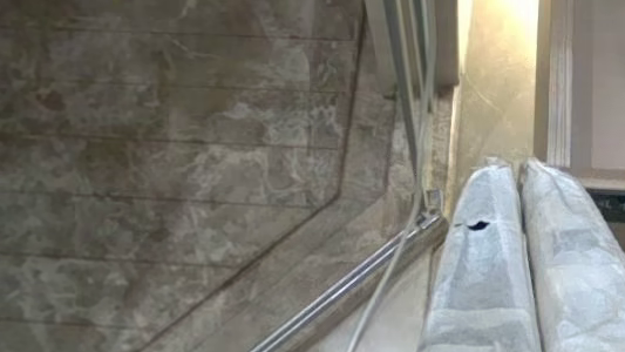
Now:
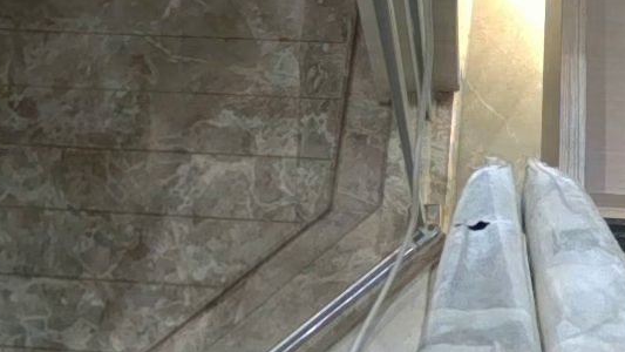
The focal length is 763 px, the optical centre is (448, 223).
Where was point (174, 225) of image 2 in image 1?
[192, 210]
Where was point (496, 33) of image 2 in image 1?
[494, 31]
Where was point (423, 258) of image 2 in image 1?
[426, 241]
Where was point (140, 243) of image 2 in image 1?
[161, 227]
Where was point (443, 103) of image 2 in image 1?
[444, 97]
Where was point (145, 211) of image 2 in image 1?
[166, 197]
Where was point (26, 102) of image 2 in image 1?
[53, 95]
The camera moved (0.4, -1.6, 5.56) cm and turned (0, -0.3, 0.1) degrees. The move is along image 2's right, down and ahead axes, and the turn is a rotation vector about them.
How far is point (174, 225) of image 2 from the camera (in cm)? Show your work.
In image 1: (192, 210)
Lens distortion: small
Without the rotation = (192, 210) rotated by (0, 0.3, -0.1) degrees = (196, 210)
Shift in x = 196 - 174 = 22 px
Pixels from centre = 196 - 448 = -252 px
Depth = (focal length * move right - pixels from centre * move ahead) / shift = (763 * 0.4 - (-252) * 5.56) / 22 = (305.2 - (-1401.12)) / 22 = 1706.32 / 22 = 77.6 cm
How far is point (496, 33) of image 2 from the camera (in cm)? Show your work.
In image 1: (494, 31)
Lens distortion: small
Without the rotation = (494, 31) rotated by (0, 0.3, -0.1) degrees = (498, 31)
Shift in x = 498 - 496 = 2 px, too small to triangulate
Depth by eye ≈ 86.2 cm
